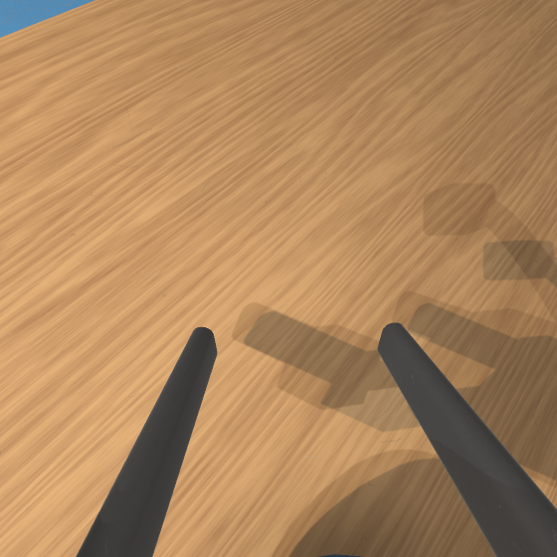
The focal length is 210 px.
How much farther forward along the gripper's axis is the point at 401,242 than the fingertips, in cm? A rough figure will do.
8 centimeters
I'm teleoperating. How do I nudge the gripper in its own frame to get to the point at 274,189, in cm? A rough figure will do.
left by 1 centimeter; up by 7 centimeters; forward by 9 centimeters
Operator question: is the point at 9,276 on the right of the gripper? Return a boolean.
false
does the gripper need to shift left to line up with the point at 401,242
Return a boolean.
false
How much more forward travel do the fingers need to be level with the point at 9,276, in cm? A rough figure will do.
3 centimeters
